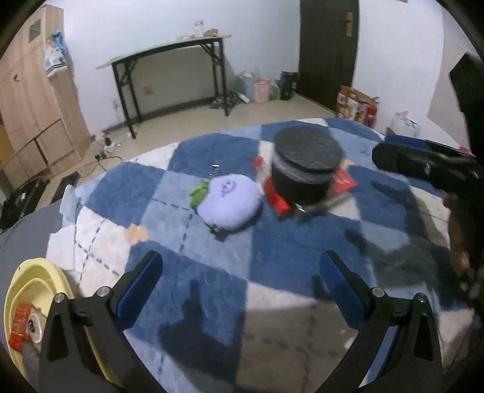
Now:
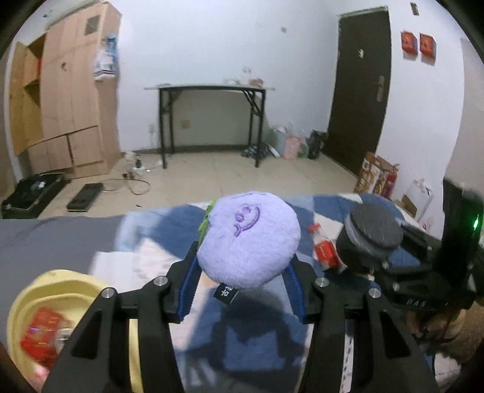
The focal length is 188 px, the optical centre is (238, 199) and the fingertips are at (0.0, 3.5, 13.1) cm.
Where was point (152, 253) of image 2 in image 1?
[88, 220]
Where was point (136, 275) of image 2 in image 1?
[77, 246]
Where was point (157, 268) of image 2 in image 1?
[92, 234]
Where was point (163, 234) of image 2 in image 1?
[97, 198]
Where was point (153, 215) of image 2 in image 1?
[91, 182]
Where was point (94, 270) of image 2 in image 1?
[48, 253]
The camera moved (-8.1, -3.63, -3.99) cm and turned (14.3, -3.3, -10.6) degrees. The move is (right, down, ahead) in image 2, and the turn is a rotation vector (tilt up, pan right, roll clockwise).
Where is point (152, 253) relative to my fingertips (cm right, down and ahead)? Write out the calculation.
In image 1: (88, 220)
Lens distortion: too large to triangulate
Estimated depth ≈ 23.9 cm
Right of the camera ≈ -12.3 cm
Down from the camera ≈ 7.7 cm
From the fingertips = (right, down, depth) - fingertips = (-12.3, 7.7, 23.9) - (0.0, 3.5, 13.1) = (-12.3, 4.2, 10.8) cm
Between the fingers? no
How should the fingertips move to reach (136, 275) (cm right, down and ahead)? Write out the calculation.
In image 1: (77, 246)
Lens distortion: too large to triangulate
Estimated depth ≈ 20.6 cm
Right of the camera ≈ -13.5 cm
Down from the camera ≈ 10.2 cm
From the fingertips = (right, down, depth) - fingertips = (-13.5, 10.2, 20.6) - (0.0, 3.5, 13.1) = (-13.5, 6.7, 7.5) cm
Between the fingers? no
